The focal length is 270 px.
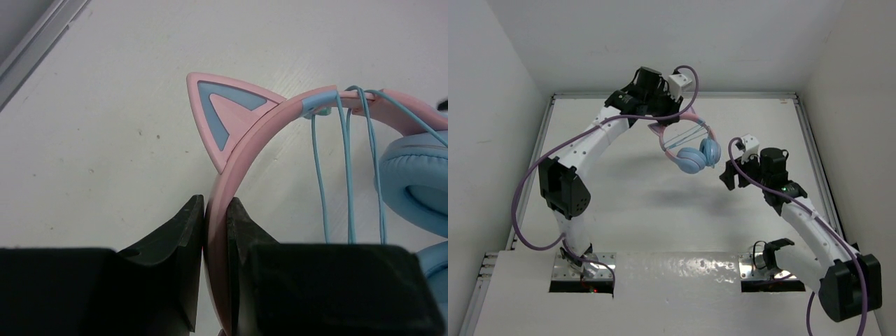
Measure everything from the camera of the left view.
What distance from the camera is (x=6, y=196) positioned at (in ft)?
1.26

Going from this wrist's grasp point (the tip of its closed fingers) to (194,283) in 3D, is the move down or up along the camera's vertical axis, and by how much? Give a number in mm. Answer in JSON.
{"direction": "down", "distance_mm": 27}

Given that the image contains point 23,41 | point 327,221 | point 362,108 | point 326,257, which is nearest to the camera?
point 326,257

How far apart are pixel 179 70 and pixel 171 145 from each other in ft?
0.37

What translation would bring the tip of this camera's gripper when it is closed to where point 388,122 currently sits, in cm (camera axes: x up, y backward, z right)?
(4.5, -2.3, 11.0)

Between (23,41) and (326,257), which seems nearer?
(326,257)

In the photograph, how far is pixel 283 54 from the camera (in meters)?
0.41

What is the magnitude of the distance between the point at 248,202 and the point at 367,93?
0.26 m

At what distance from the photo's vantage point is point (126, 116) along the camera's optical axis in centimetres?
39.6

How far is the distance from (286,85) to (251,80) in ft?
0.17

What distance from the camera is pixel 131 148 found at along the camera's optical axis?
0.39m

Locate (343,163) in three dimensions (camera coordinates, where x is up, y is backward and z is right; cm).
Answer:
(0.6, -39.7, 17.2)

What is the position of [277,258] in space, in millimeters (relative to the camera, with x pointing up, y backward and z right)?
(-11, -33, 6)

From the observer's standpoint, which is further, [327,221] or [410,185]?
[327,221]

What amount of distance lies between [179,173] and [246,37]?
0.735ft

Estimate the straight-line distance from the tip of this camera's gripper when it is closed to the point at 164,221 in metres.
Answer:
0.26

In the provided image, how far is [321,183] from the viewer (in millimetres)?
392

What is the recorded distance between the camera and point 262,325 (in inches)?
1.18

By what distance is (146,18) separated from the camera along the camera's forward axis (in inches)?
16.01

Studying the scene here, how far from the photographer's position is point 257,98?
13.9 centimetres

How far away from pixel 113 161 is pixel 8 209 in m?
0.17

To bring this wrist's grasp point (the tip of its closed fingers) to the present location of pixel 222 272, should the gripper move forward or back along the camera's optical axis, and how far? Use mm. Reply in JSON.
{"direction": "back", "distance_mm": 28}

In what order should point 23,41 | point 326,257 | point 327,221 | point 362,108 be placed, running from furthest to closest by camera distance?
1. point 23,41
2. point 327,221
3. point 362,108
4. point 326,257

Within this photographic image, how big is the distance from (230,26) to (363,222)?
348 mm

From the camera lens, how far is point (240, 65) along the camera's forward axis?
404 mm

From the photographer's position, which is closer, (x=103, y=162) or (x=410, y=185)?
(x=410, y=185)

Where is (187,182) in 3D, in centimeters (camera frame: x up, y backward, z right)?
(-2.1, -39.1, -5.4)
